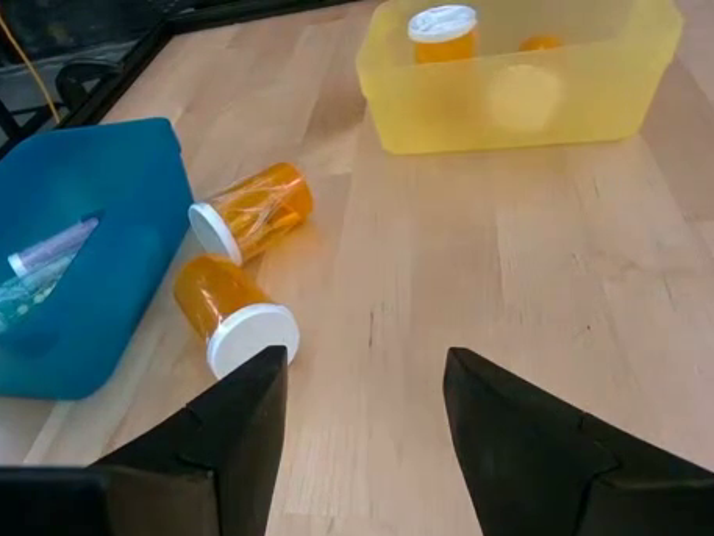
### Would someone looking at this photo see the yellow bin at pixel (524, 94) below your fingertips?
no

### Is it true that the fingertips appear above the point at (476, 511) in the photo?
yes

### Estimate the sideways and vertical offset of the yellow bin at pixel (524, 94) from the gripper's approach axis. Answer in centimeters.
11.4 right, 6.1 up

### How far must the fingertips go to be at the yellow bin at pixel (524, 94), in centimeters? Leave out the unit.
27.3

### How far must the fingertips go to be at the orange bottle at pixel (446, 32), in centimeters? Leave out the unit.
31.0

